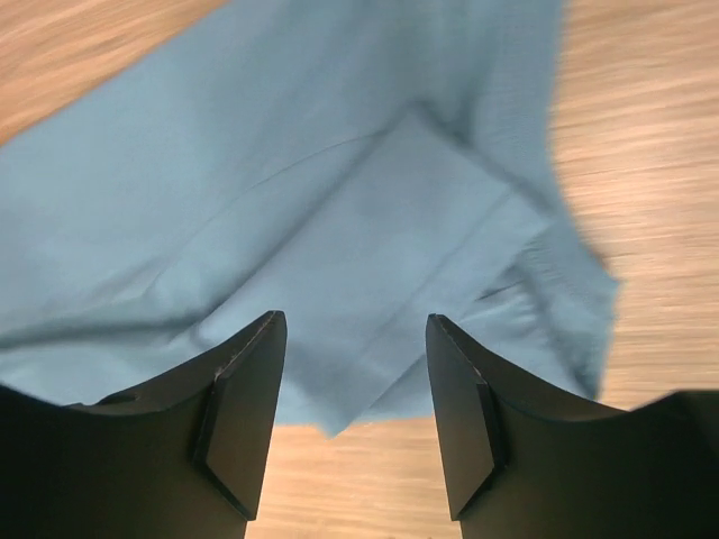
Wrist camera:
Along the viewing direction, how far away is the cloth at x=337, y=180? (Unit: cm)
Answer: around 24.9 cm
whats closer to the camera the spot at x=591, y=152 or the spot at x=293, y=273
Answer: the spot at x=591, y=152
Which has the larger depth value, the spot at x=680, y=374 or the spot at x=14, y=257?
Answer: the spot at x=14, y=257
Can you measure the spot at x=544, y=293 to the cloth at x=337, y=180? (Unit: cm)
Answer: around 13.0 cm
